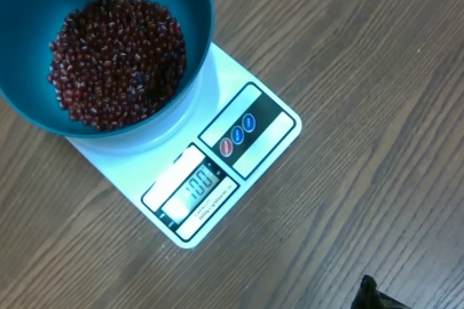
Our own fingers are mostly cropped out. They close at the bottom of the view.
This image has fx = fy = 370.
Q: Looking through the wrist camera, do I go up or down to face the blue bowl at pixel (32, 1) head-on?
a. up
b. down
A: a. up
Q: Would the tool's pointing direction hit within 4 cm of the white scale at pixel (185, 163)?
a. No
b. Yes
A: a. No
Q: If the gripper were to line up with the blue bowl, would it shift left or right?
a. right
b. left
A: b. left
